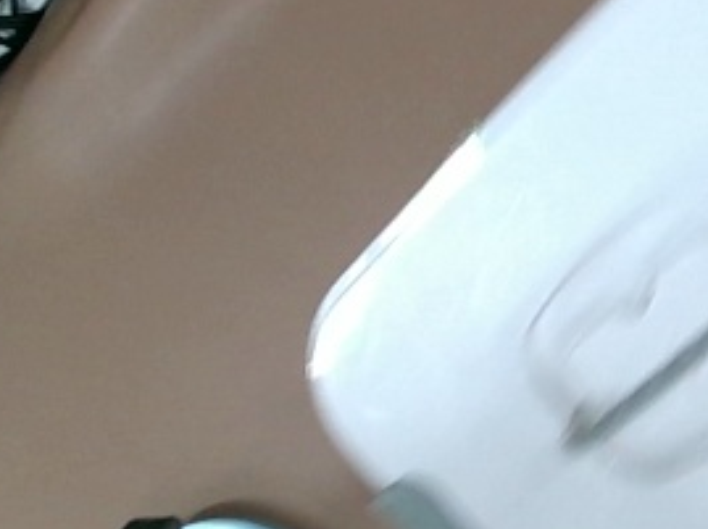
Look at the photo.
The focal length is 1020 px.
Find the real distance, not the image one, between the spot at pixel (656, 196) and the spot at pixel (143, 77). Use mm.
about 413 millimeters

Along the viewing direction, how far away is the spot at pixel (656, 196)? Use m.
about 0.405 meters

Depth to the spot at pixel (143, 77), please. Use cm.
about 71.0 centimeters

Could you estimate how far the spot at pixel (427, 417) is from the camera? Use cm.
about 48.6 centimeters

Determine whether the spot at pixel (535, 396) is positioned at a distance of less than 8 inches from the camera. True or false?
false

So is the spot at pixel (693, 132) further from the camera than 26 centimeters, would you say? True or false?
true

